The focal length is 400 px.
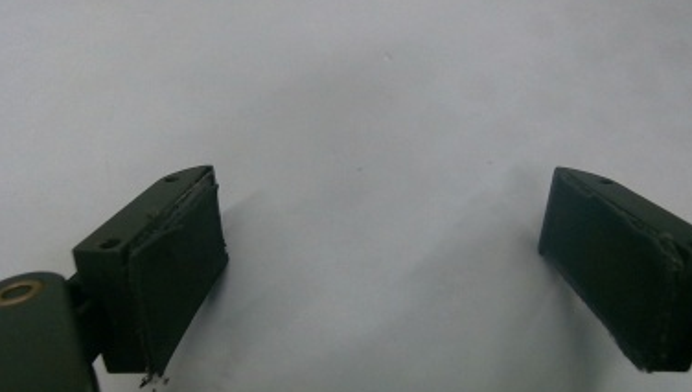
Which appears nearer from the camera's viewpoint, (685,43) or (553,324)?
(553,324)

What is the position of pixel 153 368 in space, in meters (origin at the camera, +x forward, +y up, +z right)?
(0.065, -0.028, -0.031)

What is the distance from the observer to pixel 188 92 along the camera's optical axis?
0.123 meters

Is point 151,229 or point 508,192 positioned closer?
point 151,229

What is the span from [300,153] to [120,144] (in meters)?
0.052

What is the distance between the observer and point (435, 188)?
0.109 meters

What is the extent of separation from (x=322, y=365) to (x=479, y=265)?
0.148ft

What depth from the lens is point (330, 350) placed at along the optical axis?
0.092 m

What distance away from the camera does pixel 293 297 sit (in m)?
0.098

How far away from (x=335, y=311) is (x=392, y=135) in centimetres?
5.2

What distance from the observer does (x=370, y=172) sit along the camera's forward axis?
0.365ft

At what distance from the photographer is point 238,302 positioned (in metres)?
0.097

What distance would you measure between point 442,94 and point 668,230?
73 millimetres

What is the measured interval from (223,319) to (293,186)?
0.124ft

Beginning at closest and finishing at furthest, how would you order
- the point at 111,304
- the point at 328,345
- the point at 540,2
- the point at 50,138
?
the point at 111,304 < the point at 328,345 < the point at 50,138 < the point at 540,2

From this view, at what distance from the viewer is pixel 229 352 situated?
9.3 cm

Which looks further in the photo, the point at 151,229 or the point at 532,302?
the point at 532,302

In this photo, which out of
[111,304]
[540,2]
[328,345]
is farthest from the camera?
[540,2]

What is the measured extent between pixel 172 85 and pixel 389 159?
0.071 m

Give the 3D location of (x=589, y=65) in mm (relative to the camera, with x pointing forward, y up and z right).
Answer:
(126, 42, 79)

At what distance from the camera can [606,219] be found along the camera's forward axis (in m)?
0.071

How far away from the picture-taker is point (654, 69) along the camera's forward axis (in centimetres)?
12.5

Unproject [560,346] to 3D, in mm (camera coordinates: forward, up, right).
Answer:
(92, -35, 50)
